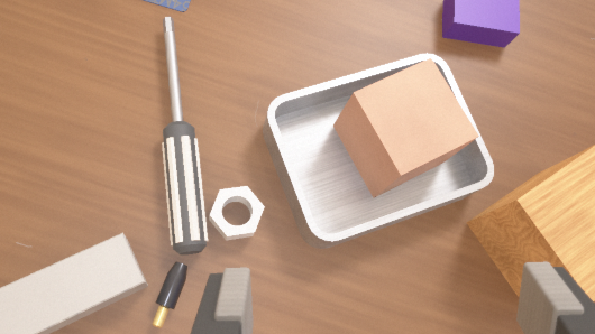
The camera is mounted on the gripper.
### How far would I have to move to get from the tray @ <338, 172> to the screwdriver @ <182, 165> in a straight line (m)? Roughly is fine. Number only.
0.09

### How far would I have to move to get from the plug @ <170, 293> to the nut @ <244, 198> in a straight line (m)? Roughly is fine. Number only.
0.06

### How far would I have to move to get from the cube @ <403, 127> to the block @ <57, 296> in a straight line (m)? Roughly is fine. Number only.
0.19

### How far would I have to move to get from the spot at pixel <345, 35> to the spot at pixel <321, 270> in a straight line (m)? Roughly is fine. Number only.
0.15

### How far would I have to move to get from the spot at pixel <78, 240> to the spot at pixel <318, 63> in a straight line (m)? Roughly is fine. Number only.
0.17

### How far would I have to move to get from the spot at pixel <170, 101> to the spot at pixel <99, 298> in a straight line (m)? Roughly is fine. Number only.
0.12

